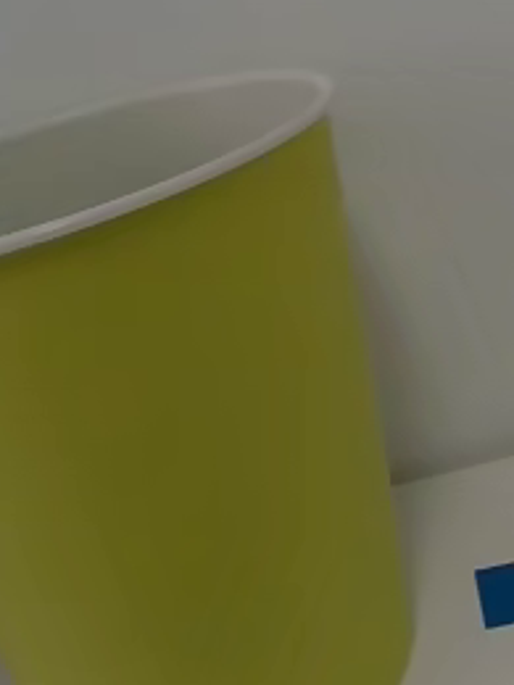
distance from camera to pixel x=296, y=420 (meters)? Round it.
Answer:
0.34 m
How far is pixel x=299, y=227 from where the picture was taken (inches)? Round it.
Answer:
13 in
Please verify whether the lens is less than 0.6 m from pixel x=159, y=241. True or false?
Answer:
true
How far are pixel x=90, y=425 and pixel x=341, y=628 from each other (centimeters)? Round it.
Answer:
13 cm
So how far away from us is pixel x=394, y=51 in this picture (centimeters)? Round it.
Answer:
45 cm
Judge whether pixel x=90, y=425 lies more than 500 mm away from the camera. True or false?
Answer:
false
